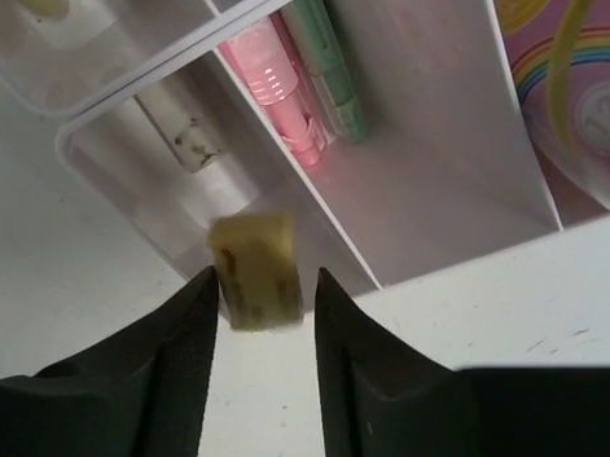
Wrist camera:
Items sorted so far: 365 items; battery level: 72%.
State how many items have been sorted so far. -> 365 items
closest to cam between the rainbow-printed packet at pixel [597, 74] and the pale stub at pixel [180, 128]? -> The rainbow-printed packet.
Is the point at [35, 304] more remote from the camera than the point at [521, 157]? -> Yes.
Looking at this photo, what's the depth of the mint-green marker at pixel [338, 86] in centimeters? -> 19.7 cm.
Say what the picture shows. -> The picture shows a dark two-fingered gripper with a yellowish block near its tips, over a white compartmented organizer holding stationery-like items.
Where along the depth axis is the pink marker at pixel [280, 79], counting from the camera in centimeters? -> 19.5 cm.
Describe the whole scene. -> A white organizer with several compartments sits at an angle on a pale surface, holding a pink marker, a green marker and a worn whitish block, with a rainbow-patterned item at the right. Two dark gripper fingers reach up from the bottom, with a blurry yellowish block near their tips.
